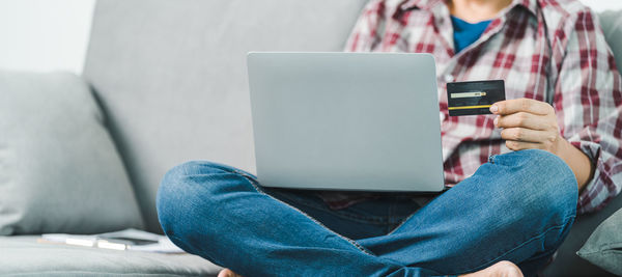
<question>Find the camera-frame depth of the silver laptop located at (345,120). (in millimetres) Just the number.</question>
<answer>1353</answer>
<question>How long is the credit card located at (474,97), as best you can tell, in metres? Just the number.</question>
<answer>0.089</answer>
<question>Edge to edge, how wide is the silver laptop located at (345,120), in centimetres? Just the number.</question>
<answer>28.7</answer>
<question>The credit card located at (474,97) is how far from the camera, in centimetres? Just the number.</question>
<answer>136.4</answer>
